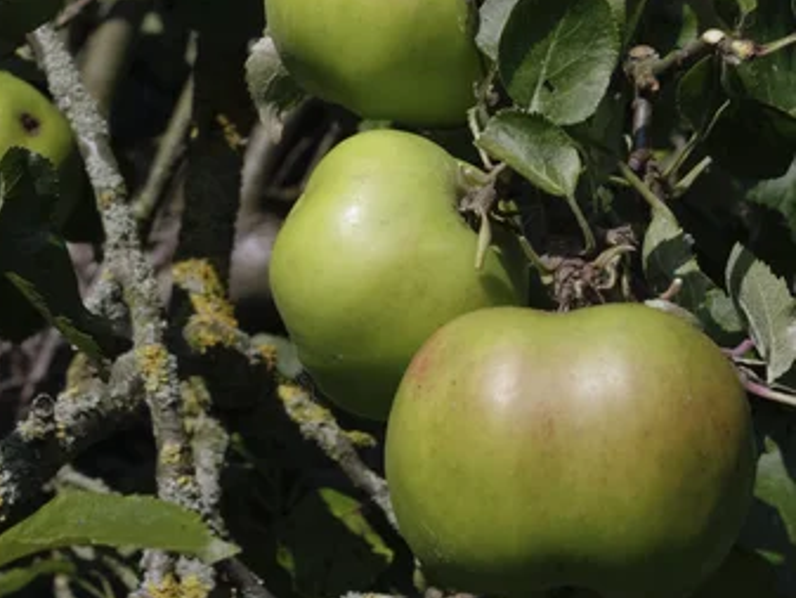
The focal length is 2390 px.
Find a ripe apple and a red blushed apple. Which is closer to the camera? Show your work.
Ripe apple: pixel (572, 462), depth ≈ 60.6 cm
Red blushed apple: pixel (374, 5), depth ≈ 69.1 cm
Depths: 60.6 < 69.1
Answer: ripe apple
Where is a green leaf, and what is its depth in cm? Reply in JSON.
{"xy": [86, 533], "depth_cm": 60.6}
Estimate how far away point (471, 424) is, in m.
0.613
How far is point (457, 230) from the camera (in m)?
0.667
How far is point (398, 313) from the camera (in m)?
0.664
